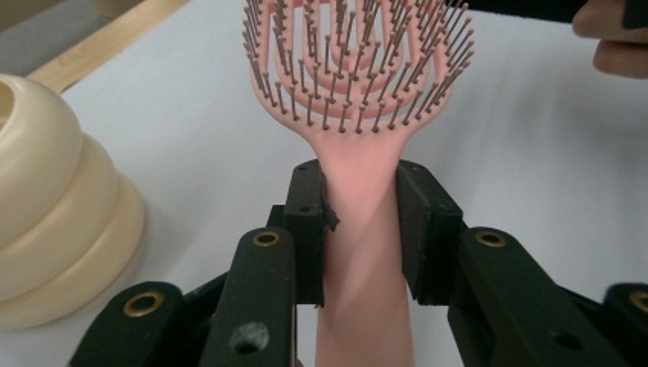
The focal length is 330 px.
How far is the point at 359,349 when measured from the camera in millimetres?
91

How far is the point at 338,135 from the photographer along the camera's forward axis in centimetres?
8.8

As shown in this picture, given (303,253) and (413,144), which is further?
(413,144)

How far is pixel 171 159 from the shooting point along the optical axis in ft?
0.828

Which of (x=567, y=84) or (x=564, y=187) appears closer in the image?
(x=564, y=187)

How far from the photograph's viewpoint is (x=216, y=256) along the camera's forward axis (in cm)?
20.3

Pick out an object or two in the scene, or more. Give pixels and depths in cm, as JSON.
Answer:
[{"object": "cream ribbed cup", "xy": [54, 214], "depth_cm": 15.0}]

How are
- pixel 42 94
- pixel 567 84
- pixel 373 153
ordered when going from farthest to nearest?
pixel 567 84, pixel 42 94, pixel 373 153

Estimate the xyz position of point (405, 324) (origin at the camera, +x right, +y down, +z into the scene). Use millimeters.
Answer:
(23, 40, 94)

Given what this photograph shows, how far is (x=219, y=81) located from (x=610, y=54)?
11.21 inches

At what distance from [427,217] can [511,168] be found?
19.3 cm

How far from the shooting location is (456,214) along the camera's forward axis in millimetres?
72

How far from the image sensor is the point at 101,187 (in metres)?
0.172

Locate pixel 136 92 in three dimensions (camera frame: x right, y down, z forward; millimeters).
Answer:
(-174, -85, 306)

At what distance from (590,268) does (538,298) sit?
180mm

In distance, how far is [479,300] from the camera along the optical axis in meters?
0.061

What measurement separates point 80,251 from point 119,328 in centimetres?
14.5

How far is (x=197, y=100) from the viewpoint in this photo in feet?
0.963
